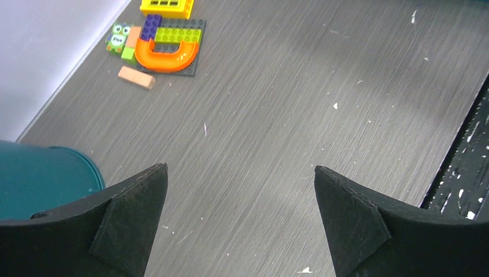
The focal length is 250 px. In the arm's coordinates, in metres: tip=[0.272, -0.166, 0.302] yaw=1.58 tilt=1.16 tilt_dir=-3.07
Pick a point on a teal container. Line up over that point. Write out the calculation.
Teal container: at (49, 176)
Spot straight below the gripper: (268, 197)
Gap right in the image ≈ -0.319 m
Gap up in the image ≈ 0.026 m
Image right, in the arm's axes = (cos(yaw), sin(yaw)) = (cos(1.58), sin(1.58)) = (-0.009, 1.000)
Image up, in the arm's axes = (-sin(yaw), cos(yaw)) = (-1.000, -0.009)
Move = gap right · image right + gap up · image up = -0.319 · (-0.009, 1.000) + 0.026 · (-1.000, -0.009) = (-0.023, -0.319) m
Goal = tip + move = (0.272, -0.166) + (-0.023, -0.319) = (0.249, -0.485) m
Distance to move = √((-0.023)² + (-0.319)²) = 0.320 m
Already lined up (within 0.02 m)? 0.320 ≥ 0.02, so no
